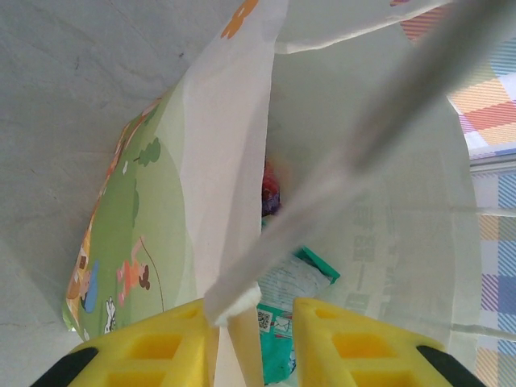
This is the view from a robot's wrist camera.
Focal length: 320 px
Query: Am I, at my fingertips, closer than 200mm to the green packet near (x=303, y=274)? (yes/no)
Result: yes
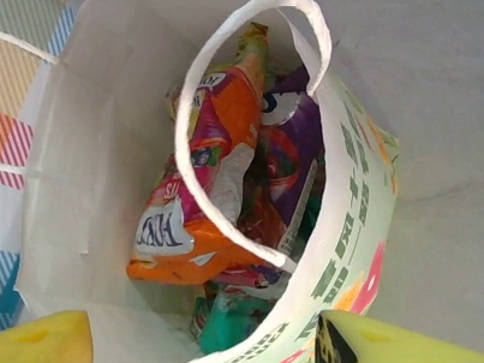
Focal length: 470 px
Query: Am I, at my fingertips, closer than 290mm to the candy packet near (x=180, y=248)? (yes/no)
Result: yes
